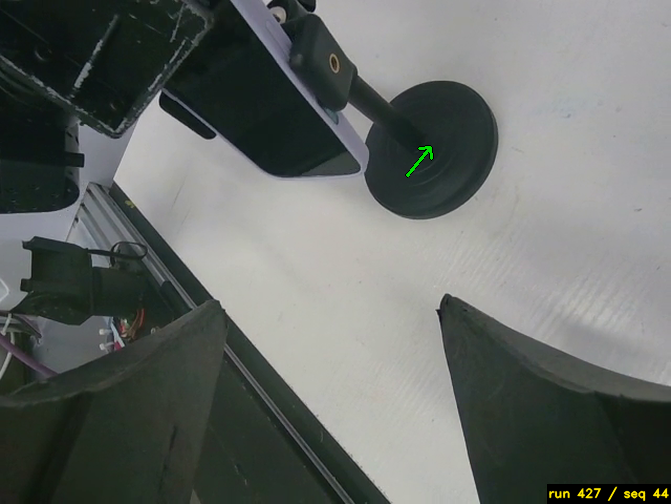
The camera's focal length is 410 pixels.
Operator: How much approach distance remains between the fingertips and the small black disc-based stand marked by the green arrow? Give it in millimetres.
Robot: 187 millimetres
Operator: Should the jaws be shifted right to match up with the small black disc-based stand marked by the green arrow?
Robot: Yes
